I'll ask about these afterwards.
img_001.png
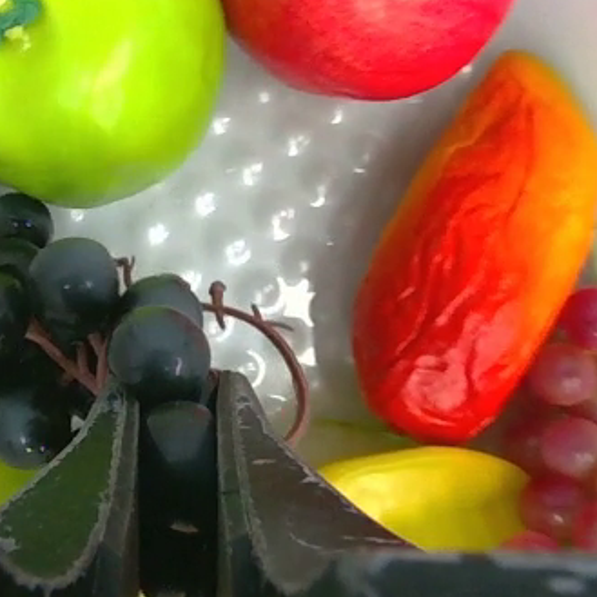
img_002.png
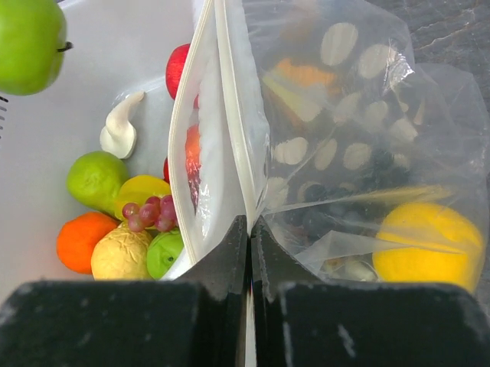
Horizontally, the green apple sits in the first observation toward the left.
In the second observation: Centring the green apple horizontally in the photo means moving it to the right.
